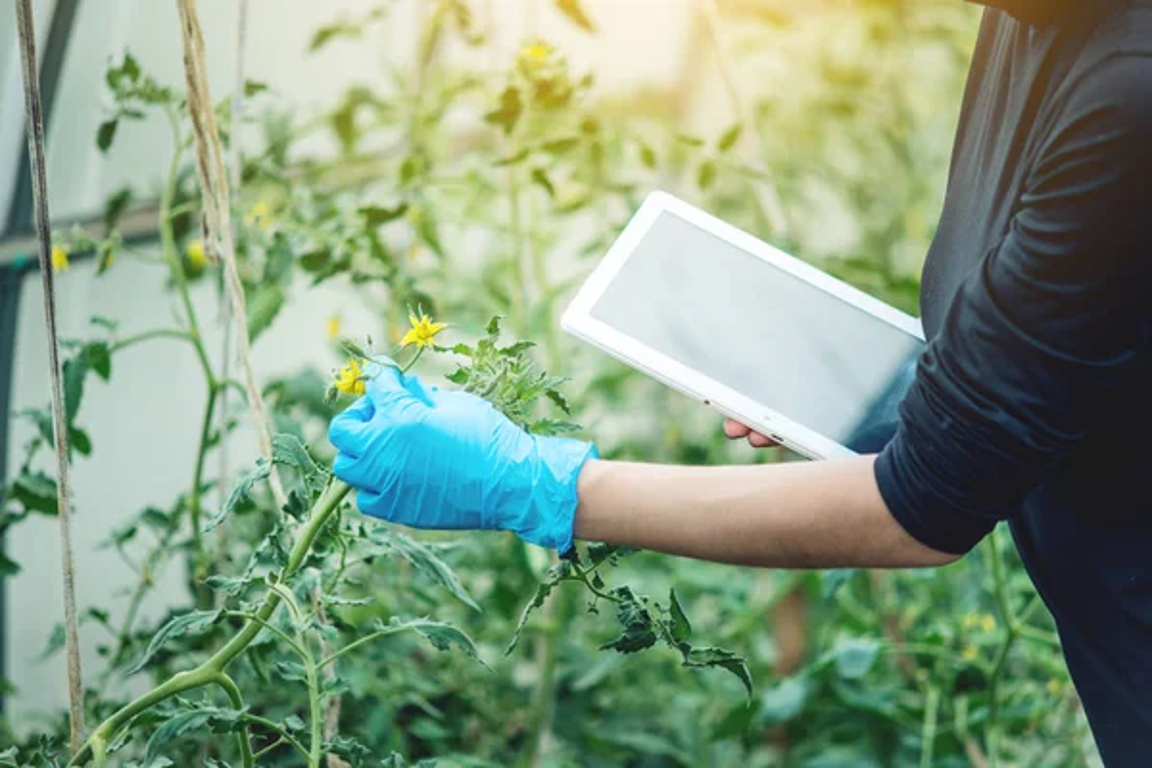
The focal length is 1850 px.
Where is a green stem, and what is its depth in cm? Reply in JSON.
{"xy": [233, 644], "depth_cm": 109.1}
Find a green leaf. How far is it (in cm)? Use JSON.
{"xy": [423, 563], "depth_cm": 112.2}
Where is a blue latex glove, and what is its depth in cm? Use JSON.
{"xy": [456, 463], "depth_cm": 112.0}
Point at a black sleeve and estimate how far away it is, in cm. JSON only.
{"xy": [1033, 325], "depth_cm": 102.0}
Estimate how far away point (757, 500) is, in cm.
109.7
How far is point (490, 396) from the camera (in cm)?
110.8
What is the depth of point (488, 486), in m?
1.135
